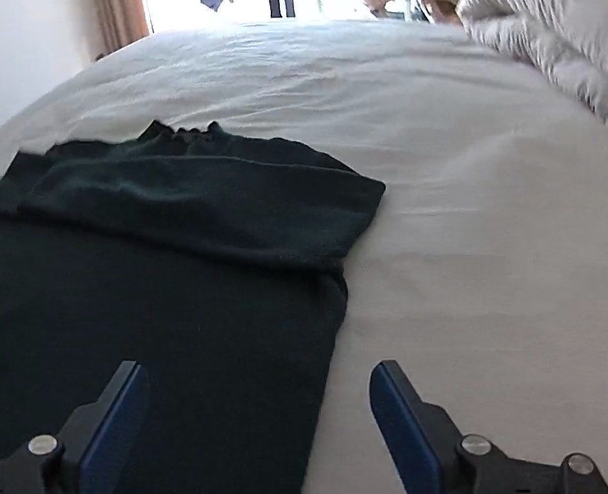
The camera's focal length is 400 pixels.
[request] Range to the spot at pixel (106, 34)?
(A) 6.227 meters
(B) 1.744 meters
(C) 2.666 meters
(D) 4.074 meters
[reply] B
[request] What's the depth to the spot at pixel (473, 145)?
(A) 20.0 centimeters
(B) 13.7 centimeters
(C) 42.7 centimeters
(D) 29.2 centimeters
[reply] C
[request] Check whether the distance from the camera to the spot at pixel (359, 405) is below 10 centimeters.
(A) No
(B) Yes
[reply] A
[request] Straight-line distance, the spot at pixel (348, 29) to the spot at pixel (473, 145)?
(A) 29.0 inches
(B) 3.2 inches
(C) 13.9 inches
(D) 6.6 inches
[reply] A
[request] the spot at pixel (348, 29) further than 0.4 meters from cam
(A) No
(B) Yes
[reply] B
